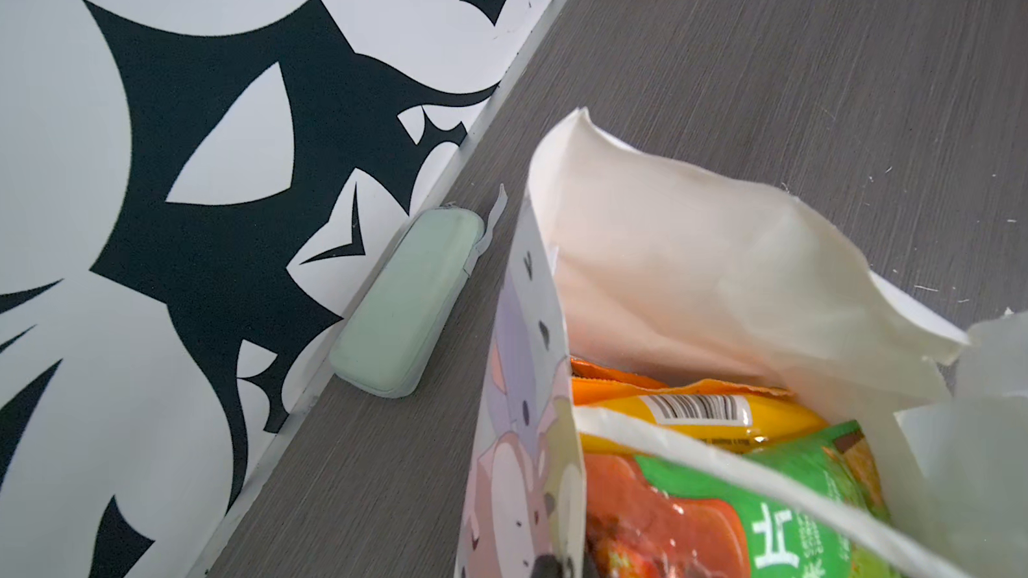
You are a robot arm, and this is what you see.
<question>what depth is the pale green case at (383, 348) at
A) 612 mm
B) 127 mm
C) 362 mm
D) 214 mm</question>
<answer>C</answer>
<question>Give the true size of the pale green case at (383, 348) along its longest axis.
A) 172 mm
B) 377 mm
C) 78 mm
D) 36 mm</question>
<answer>A</answer>
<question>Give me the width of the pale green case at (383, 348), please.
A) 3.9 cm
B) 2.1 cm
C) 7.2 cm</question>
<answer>C</answer>
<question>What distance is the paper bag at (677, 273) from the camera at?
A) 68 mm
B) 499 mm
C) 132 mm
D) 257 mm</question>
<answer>C</answer>
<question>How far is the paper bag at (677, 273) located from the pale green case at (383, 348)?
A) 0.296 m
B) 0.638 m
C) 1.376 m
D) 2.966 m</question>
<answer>A</answer>
